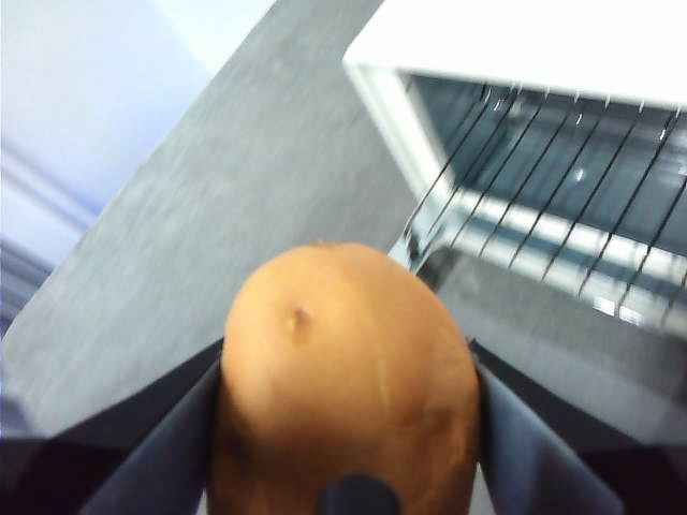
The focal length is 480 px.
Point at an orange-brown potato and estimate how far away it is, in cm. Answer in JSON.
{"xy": [349, 376], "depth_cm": 8.7}
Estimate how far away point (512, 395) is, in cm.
9.8
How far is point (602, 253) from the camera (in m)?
0.338
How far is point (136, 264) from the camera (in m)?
0.659
